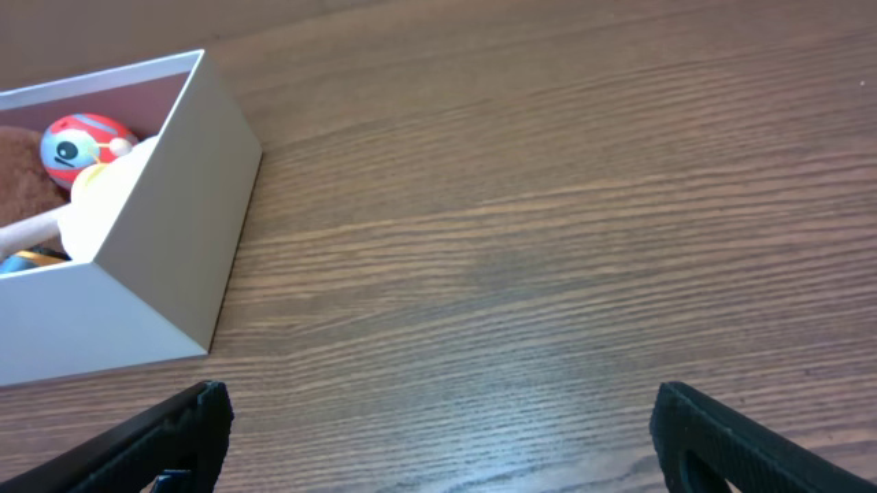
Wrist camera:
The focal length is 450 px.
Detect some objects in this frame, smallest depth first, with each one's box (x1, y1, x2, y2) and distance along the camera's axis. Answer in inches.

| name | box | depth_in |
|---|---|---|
| white box | [0, 51, 262, 385] | 8.6 |
| pale yellow plush toy | [0, 137, 158, 260] | 10.3 |

